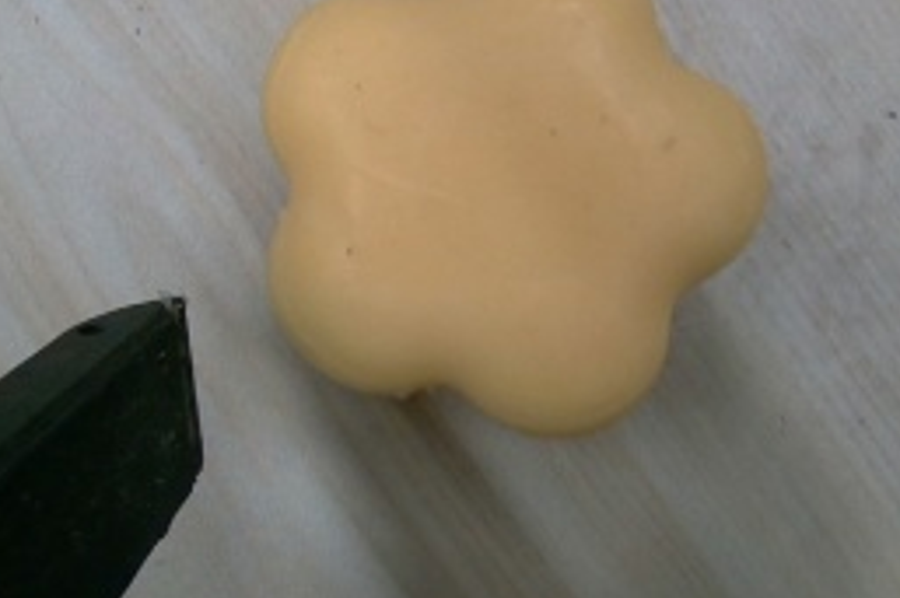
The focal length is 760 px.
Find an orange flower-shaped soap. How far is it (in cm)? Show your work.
Pixel: (516, 180)
Edges: (298, 347), (668, 48)
Size in pixels = √((668 - 298)² + (347 - 48)²) = 476 px
Physical size ≈ 5.7 cm
Distance = focal length × physical size / size in pixels = 760 × 5.7 / 476 = 9.1 cm
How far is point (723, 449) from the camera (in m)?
0.124
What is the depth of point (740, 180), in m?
0.090
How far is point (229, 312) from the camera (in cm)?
12.1
